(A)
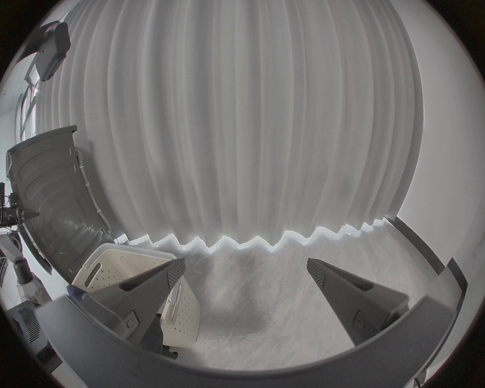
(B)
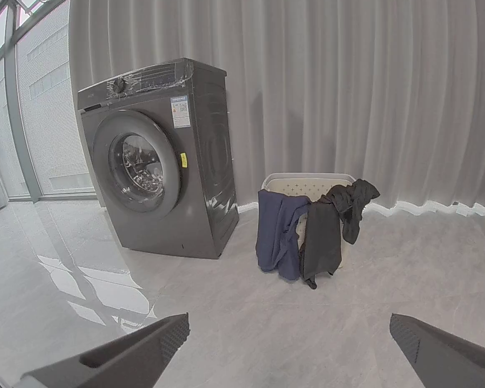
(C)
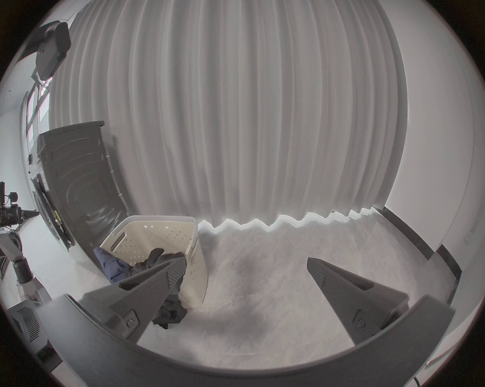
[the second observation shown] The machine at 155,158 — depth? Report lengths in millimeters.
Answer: 910
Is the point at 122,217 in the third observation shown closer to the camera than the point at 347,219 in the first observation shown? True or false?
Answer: true
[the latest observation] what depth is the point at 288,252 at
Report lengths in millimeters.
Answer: 737
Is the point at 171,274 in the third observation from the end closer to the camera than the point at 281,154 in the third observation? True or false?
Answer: true
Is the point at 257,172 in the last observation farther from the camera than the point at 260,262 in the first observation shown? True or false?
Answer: true
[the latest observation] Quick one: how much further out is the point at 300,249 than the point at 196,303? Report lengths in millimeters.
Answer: 310
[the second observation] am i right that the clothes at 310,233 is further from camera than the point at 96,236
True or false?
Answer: false
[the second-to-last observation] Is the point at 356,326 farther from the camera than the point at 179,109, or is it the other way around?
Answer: point at 179,109
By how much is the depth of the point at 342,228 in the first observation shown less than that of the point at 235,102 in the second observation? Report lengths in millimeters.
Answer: 399
